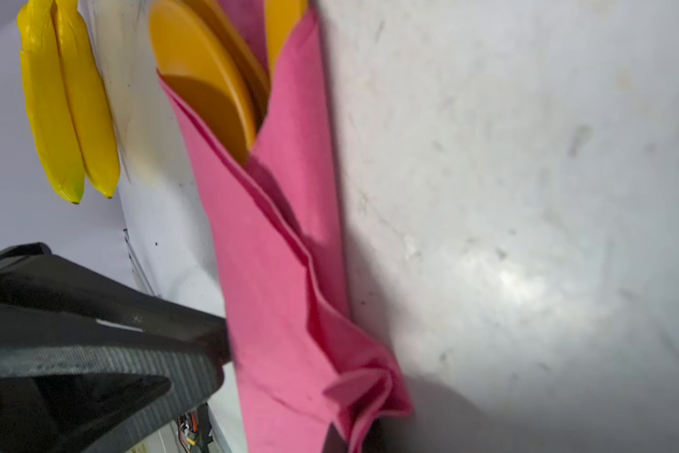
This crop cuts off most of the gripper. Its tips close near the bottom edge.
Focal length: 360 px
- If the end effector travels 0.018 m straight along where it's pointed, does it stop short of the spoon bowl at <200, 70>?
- Yes.
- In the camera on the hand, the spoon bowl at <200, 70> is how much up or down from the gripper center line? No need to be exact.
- 0.08 m up.
